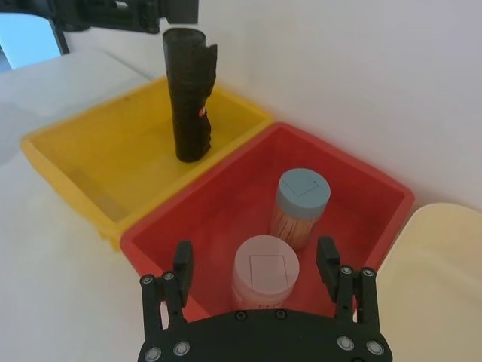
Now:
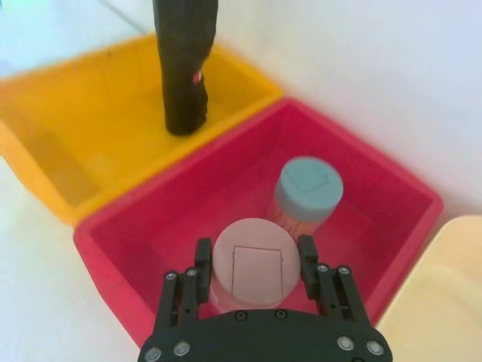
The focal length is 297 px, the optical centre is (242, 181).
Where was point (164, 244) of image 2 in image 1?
hidden
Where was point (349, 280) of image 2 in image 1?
on the gripper
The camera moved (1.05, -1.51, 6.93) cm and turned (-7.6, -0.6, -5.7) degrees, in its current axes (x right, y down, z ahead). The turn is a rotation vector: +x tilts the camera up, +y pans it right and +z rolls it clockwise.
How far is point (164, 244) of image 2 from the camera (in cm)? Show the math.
Same point in image 1: hidden, so can't triangulate
Depth ≈ 28.7 cm
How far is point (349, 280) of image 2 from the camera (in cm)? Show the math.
Same point in image 1: it moves with the camera, so can't triangulate
Depth ≈ 13.8 cm
